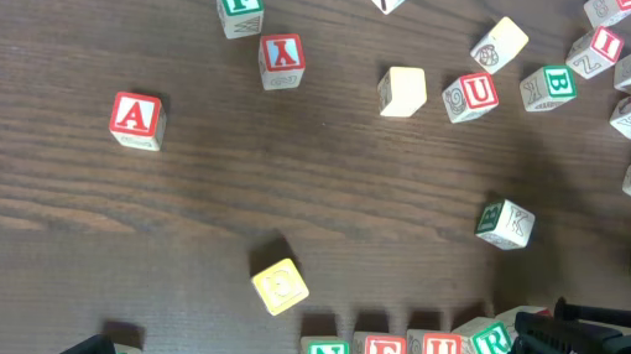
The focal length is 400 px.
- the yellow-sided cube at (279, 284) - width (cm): 3.0
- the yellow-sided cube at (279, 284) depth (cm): 27.9
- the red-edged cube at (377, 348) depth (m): 0.285
